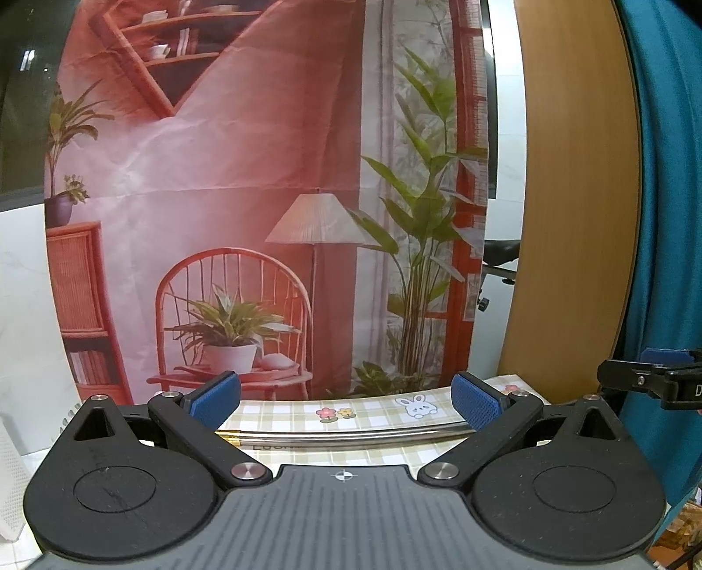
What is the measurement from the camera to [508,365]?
82.5 cm

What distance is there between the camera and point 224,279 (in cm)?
75.9

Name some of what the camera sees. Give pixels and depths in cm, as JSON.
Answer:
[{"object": "pale wooden panel", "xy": [571, 197], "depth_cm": 61.6}, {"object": "white rabbit", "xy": [417, 407], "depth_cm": 67.9}]

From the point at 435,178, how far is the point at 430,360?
53.1 centimetres

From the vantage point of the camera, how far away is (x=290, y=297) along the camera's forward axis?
32.02 inches

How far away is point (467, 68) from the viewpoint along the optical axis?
0.733 meters

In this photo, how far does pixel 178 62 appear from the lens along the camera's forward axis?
579 millimetres

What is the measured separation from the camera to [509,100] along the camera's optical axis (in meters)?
1.155

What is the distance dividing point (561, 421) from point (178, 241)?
2.629 feet

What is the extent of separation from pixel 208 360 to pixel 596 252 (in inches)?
40.02

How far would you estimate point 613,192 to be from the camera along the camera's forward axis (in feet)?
1.738

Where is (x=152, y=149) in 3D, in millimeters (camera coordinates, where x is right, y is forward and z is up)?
(-464, 631, 352)

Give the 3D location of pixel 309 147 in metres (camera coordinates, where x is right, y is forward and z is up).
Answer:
(-0.083, 0.718, 0.352)

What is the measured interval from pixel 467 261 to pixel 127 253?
922 mm

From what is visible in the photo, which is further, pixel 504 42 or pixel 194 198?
pixel 504 42

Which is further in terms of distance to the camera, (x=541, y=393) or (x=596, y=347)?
(x=541, y=393)

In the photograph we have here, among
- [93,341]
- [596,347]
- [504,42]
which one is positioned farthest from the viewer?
[504,42]

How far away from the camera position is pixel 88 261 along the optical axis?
25.68 inches
